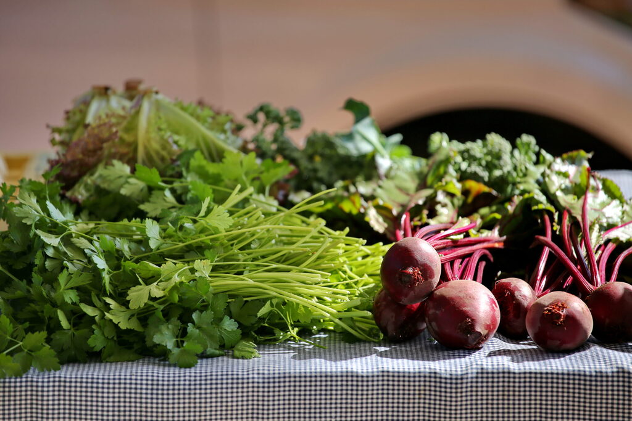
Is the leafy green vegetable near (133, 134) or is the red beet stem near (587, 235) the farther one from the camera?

The farther one is the leafy green vegetable.

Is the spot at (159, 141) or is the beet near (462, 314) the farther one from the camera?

The farther one is the spot at (159, 141).

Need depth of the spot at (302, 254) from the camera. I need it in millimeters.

Approximately 862 millimeters.

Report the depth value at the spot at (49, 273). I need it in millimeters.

I'd estimate 794 millimeters.

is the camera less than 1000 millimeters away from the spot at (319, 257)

Yes.

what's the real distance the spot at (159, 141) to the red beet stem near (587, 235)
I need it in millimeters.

approx 515 millimeters

